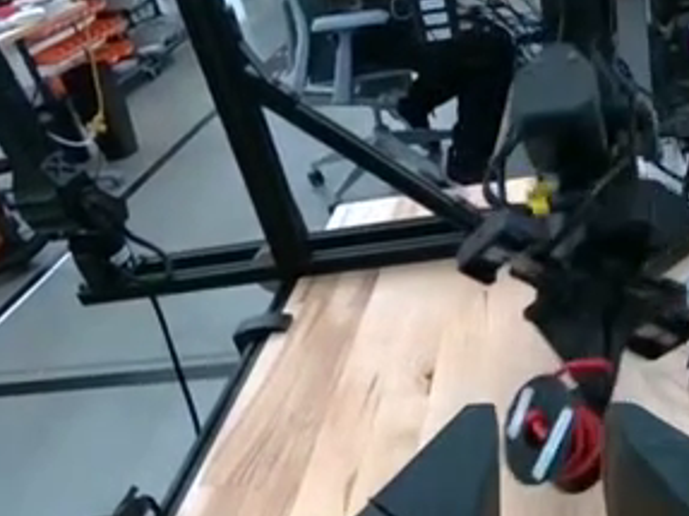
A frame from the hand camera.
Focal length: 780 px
Between pixel (70, 306) and pixel (603, 171), what's closest to the camera? Format: JSON
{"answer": "pixel (603, 171)"}
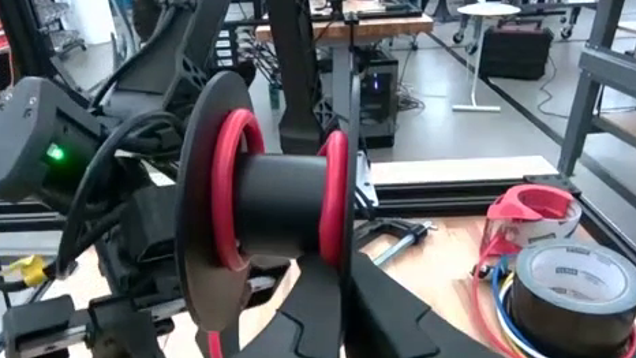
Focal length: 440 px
Between pixel (382, 127) and pixel (404, 202), what's closest to the camera? Format: JSON
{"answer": "pixel (404, 202)"}
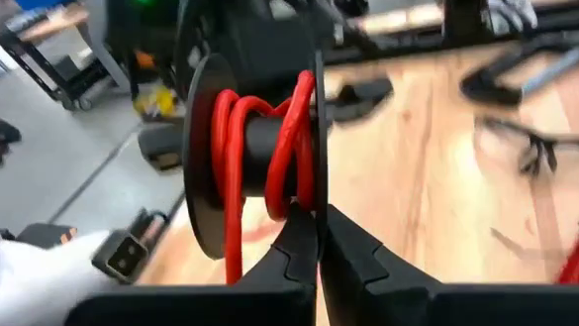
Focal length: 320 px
Between pixel (66, 66) and pixel (288, 254), what's closest to the camera? Format: JSON
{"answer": "pixel (288, 254)"}
